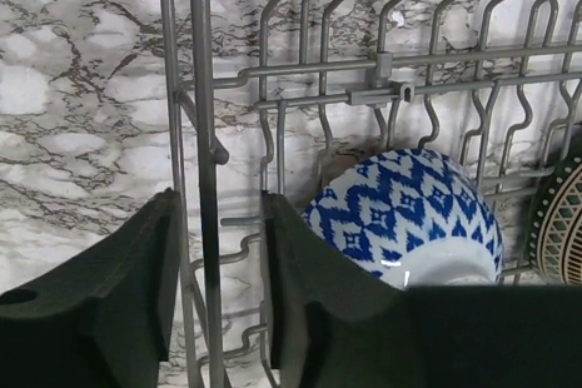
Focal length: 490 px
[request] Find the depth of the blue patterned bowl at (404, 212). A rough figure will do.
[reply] 0.21 m
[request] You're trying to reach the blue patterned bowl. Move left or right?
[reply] right
